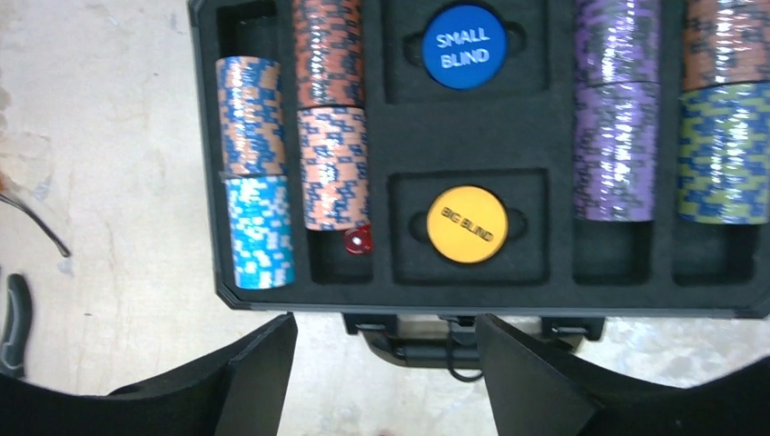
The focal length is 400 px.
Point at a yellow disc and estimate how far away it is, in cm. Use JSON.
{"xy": [466, 213], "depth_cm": 24.4}
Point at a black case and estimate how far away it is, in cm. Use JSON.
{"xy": [485, 136], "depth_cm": 22.0}
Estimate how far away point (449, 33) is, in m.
0.23
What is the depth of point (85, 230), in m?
0.34
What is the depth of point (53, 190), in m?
0.34
